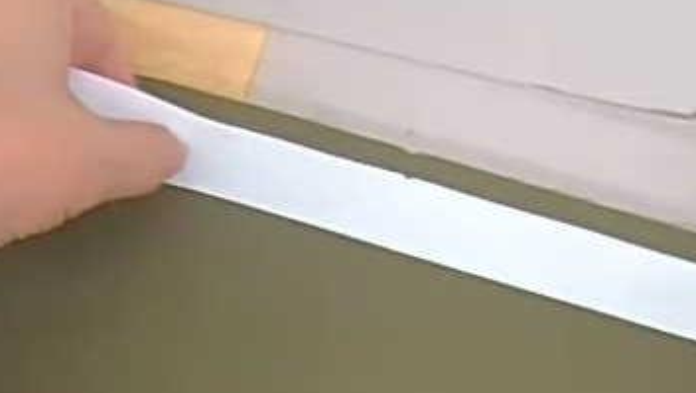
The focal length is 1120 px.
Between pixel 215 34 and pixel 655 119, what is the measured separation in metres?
0.138

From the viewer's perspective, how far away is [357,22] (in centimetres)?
36.1

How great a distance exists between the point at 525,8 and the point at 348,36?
57 mm

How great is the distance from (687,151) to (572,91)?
3.9 centimetres

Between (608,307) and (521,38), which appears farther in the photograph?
(521,38)

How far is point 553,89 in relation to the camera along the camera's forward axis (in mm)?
358

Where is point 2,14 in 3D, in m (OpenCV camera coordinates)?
(-0.079, -0.042, 0.257)

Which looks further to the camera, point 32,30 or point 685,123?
point 685,123

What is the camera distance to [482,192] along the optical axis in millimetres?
336

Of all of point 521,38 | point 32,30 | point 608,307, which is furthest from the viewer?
point 521,38

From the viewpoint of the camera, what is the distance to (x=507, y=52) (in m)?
0.361

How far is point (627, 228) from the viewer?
1.104 ft

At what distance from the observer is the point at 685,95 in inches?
14.05

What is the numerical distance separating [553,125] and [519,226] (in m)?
0.039

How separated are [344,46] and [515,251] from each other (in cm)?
8.5

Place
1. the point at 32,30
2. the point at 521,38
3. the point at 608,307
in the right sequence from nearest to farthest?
the point at 32,30, the point at 608,307, the point at 521,38

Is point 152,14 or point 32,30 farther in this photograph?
point 152,14

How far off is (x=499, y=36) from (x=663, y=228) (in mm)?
78

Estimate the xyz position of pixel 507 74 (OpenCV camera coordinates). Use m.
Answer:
(0.050, -0.038, 0.360)

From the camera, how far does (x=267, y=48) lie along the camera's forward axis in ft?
1.161

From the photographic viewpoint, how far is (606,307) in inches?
12.95

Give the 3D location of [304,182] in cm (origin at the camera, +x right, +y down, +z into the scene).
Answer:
(-1.3, -0.4, 33.0)

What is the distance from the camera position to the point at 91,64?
311 mm
